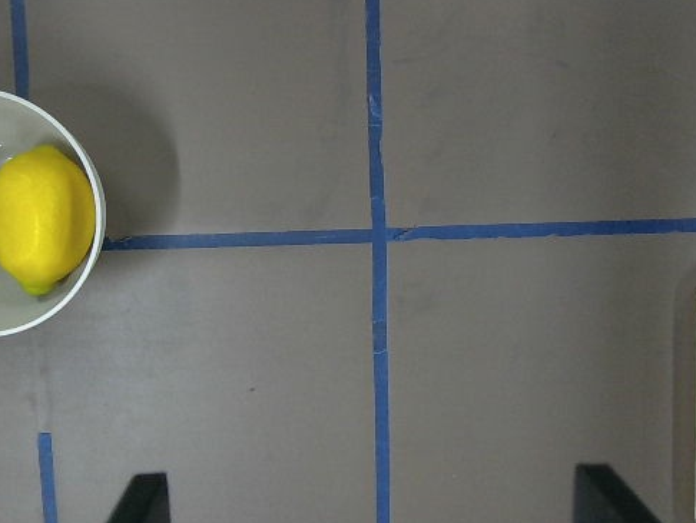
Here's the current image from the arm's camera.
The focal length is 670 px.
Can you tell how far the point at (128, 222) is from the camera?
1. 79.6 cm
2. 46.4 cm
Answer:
2.
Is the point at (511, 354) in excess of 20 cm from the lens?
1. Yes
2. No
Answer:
1.
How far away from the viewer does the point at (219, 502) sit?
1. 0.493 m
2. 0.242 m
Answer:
1.
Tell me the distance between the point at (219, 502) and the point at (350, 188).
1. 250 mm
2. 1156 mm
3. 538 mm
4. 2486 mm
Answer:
1.
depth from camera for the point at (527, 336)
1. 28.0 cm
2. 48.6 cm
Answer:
2.
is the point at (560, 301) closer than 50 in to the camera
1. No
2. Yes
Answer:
2.
